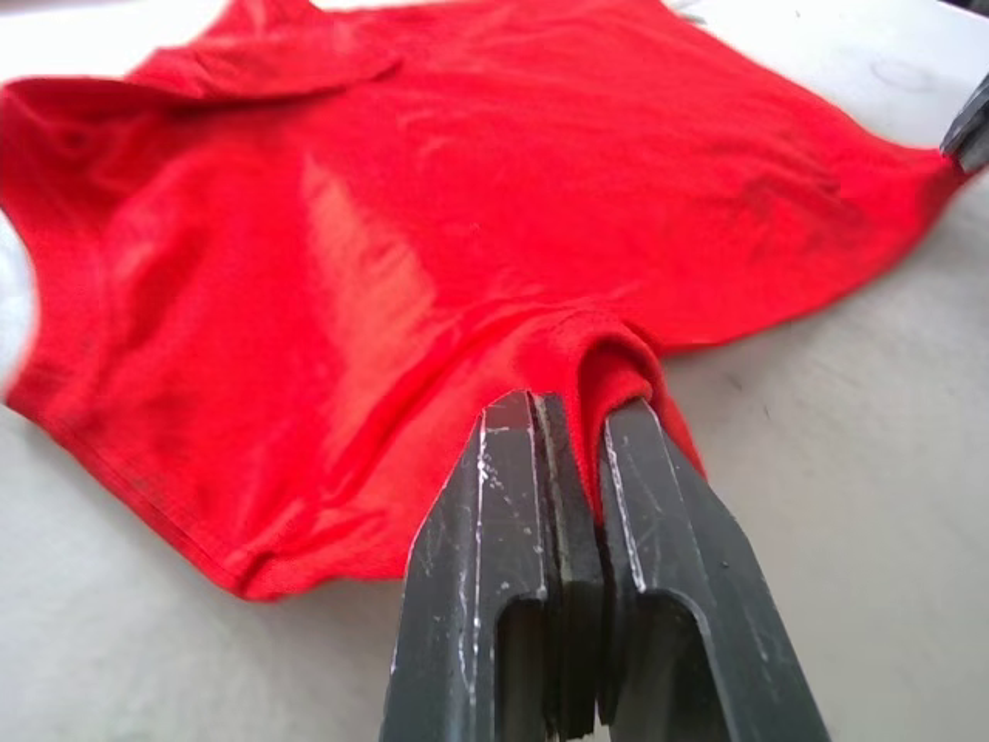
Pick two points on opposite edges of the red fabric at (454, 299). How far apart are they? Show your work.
Actual size ≈ 28.2 cm
Endpoints: (40, 299), (835, 299)
Size in pixels = 835 − 40 = 795 px
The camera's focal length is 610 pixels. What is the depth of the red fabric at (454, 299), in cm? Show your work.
Depth = focal length × actual size ÷ size in pixels = 610 × 28.2 ÷ 795 = 21.6 cm
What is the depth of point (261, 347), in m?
0.189
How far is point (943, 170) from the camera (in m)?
0.298
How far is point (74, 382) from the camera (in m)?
0.167
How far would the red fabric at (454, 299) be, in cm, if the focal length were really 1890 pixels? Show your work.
Depth = focal length × actual size ÷ size in pixels = 1890 × 28.2 ÷ 795 = 67.0 cm
